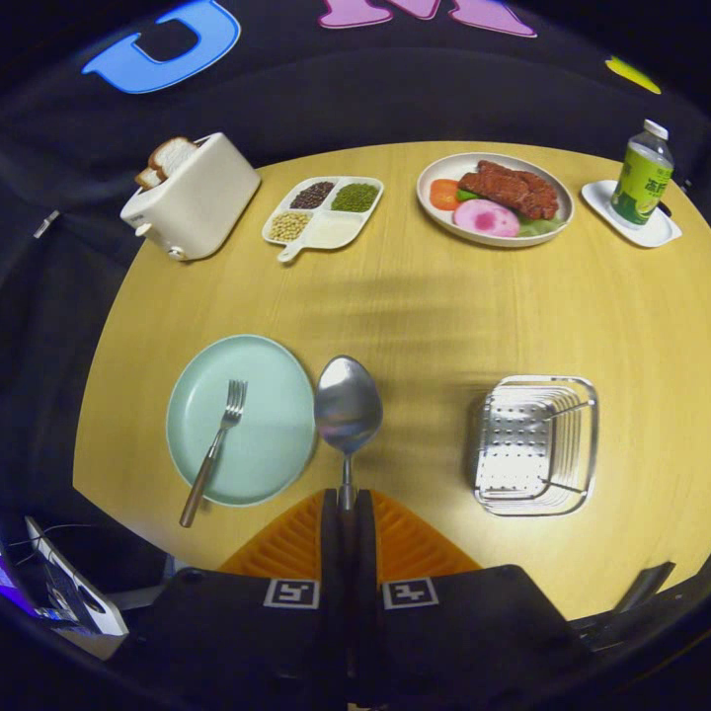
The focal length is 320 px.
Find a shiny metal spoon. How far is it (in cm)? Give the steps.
Position in the image: (349, 407)
Endpoints: (323, 439), (379, 425)
Apparent size = sqrt((379 - 323)^2 + (439 - 425)^2) = 58 px
Real size: about 3.0 cm
Depth = focal length * real size / apparent size = 320 * 3.0 / 58 = 16.6 cm
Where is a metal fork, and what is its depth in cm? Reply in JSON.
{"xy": [208, 463], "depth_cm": 31.8}
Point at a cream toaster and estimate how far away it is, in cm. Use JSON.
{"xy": [196, 202], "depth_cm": 38.2}
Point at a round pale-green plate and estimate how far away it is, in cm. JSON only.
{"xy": [265, 444], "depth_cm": 32.9}
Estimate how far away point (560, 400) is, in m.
0.254
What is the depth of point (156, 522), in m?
0.352
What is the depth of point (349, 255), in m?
0.384
